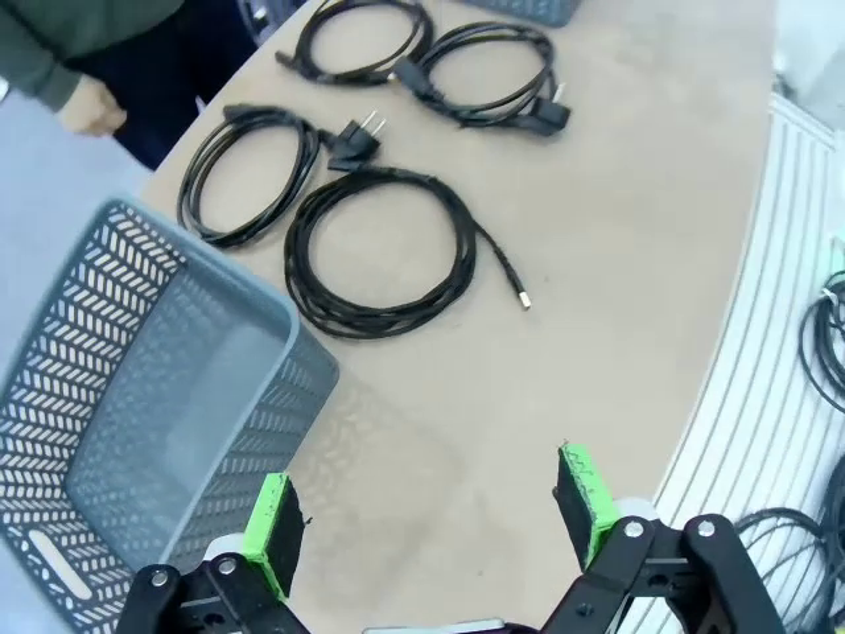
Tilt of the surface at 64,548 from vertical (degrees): 2°
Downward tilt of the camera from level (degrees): 73°
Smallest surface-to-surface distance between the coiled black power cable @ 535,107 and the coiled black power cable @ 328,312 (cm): 7 cm
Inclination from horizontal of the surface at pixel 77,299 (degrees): 89°
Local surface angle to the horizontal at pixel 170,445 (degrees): 1°
